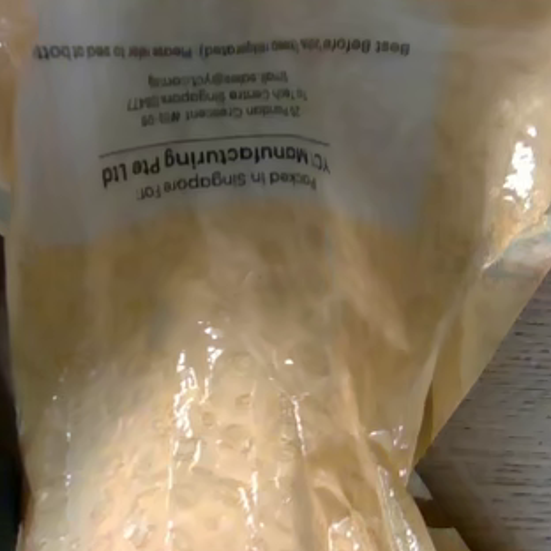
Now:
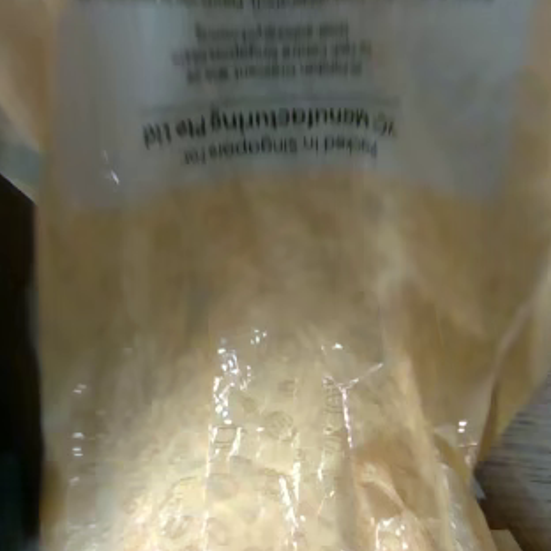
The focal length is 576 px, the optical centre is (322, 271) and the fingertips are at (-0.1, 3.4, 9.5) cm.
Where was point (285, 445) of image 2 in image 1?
[243, 456]
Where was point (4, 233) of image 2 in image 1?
out of view
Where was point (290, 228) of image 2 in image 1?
[241, 254]
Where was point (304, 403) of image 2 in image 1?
[260, 415]
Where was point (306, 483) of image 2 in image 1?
[263, 491]
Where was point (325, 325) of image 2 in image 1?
[276, 343]
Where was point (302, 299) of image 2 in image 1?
[254, 319]
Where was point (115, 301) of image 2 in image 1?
[80, 326]
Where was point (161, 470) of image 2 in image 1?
[126, 483]
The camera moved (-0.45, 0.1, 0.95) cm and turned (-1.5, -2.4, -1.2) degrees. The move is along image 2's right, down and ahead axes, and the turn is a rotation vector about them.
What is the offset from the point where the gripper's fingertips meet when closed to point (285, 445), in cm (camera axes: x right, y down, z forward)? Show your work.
In image 1: (243, 456)
Lens distortion: small
Corrected for the turn = (243, 456) rotated by (1.5, 2.4, 1.2) degrees = (264, 437)
Shift in x = 264 − 285 = -21 px
Pixels from centre = 264 − 322 = -58 px
Depth = (focal length × move right − pixels from centre × move ahead) ÷ shift = (576 × (-0.45) − (-58) × 0.95) ÷ (-21) = (-259.2 − (-55.1)) ÷ (-21) = -204.1 ÷ (-21) = 9.7 cm
Right of the camera = (x − centre x) × depth ÷ focal length = (285 − 322) × 9.7 ÷ 576 = -0.6 cm
Down from the camera = (y − centre y) × depth ÷ focal length = (445 − 271) × 9.7 ÷ 576 = 2.9 cm
From the fingertips = (right, down, depth) − fingertips = (-0.6, 2.9, 9.7) − (-0.1, 3.4, 9.5) = (-0.5, -0.5, 0.2) cm
Is that point where the fingertips would close? yes
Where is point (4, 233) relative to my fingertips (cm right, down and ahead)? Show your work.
In image 1: out of view, so can't triangulate
Depth by eye ≈ 10.6 cm
Right of the camera = (x − centre x) × depth ÷ focal length = (4 − 322) × 10.6 ÷ 576 = -5.9 cm
Down from the camera = (y − centre y) × depth ÷ focal length = (233 − 271) × 10.6 ÷ 576 = -0.7 cm
From the fingertips = (right, down, depth) − fingertips = (-5.9, -0.7, 10.6) − (-0.1, 3.4, 9.5) = (-5.8, -4.1, 1.1) cm
Is that point where the fingertips would close? no
